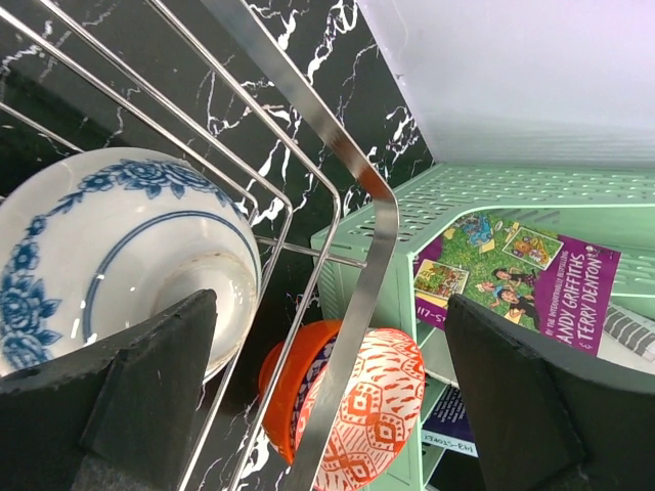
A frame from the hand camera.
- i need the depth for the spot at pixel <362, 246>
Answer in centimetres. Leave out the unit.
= 29.7
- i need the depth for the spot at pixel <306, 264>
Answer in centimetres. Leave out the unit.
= 32.7
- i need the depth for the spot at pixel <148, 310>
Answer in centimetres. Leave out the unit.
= 14.1
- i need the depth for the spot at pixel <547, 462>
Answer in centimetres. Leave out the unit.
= 7.8
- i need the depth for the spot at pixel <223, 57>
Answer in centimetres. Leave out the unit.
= 23.6
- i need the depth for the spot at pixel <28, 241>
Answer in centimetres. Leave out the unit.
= 13.2
